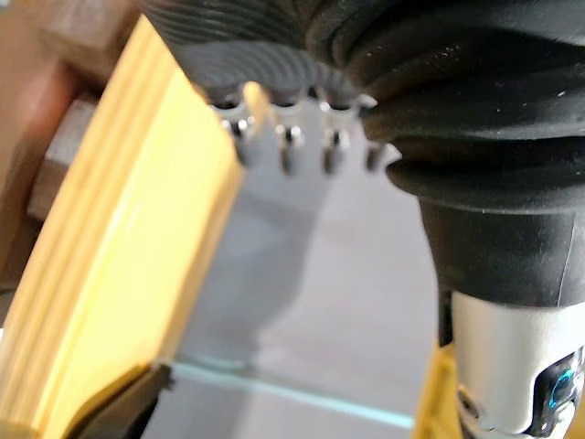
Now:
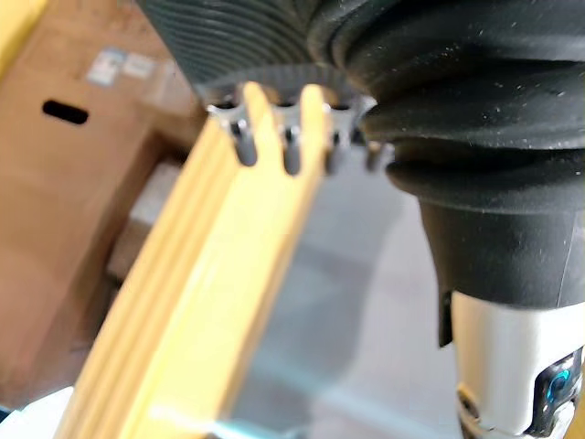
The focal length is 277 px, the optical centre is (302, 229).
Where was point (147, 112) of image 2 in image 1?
[55, 43]
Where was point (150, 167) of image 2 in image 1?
[64, 105]
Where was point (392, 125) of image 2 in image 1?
on the gripper
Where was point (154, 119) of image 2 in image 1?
[64, 50]
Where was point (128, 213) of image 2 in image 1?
[44, 154]
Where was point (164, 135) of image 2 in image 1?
[76, 69]
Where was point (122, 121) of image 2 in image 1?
[28, 50]
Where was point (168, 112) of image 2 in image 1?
[79, 42]
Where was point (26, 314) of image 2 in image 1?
out of view
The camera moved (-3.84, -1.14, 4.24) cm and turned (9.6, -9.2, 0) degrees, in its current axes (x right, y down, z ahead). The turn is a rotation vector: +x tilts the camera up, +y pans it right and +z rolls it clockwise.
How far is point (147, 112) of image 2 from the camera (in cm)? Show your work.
In image 1: (55, 43)
Lens distortion: small
Corrected for the turn = (55, 43) rotated by (-9.6, 9.2, 0) degrees = (141, 120)
Disparity in y = 120 − 112 = 8 px, too small to triangulate
Estimated depth ≈ 41.9 cm
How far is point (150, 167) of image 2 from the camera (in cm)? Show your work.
In image 1: (64, 105)
Lens distortion: small
Corrected for the turn = (64, 105) rotated by (-9.6, 9.2, 0) degrees = (142, 167)
Disparity in x = 142 − 150 = -8 px, too small to triangulate
Estimated depth ≈ 45.1 cm
